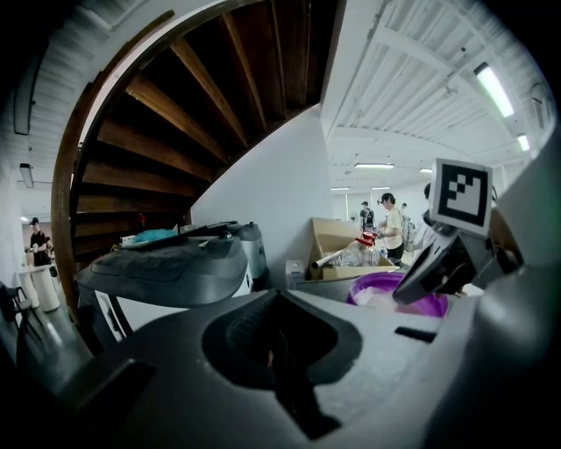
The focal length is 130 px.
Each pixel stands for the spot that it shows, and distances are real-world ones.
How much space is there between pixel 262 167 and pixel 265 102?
65.3cm

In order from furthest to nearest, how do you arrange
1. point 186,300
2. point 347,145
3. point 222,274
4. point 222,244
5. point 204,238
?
1. point 347,145
2. point 204,238
3. point 222,244
4. point 222,274
5. point 186,300

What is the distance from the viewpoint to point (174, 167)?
32.99 inches

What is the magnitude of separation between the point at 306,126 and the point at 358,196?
4511 mm

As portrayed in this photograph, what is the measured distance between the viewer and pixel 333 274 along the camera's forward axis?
68.6 centimetres

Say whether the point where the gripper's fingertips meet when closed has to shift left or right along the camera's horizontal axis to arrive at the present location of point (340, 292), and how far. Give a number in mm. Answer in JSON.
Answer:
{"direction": "right", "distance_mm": 220}

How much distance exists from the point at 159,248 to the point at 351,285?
19.58 inches

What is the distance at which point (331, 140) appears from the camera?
2.022 m

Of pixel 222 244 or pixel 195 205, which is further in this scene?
pixel 195 205

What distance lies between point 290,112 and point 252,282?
5.497 feet

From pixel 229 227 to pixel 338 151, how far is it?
3053mm

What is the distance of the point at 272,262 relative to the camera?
1.460 meters

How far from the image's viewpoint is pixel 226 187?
4.609 ft

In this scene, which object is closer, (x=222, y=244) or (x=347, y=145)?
(x=222, y=244)

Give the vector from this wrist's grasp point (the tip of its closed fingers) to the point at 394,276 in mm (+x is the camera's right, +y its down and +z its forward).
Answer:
(234, 55, 104)

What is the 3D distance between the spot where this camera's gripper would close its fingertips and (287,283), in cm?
99.5

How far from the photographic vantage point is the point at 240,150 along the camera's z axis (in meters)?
1.310

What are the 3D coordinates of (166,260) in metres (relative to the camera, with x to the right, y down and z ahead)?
(-0.259, 0.082, 0.245)

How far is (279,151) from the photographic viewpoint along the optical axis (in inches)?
53.09

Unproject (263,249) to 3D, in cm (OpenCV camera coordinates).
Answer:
(-14.2, 22.6, 120.5)

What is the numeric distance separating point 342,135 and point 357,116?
1.300ft

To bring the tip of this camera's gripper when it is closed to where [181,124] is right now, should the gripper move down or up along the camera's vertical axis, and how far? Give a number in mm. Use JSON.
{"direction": "up", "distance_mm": 698}

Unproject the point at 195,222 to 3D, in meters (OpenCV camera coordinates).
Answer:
(-1.031, -0.035, 1.494)

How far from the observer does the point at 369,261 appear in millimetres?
713

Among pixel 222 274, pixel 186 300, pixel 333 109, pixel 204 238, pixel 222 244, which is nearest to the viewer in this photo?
pixel 186 300

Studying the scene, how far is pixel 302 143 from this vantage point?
1348 millimetres

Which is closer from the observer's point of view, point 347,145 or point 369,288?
point 369,288
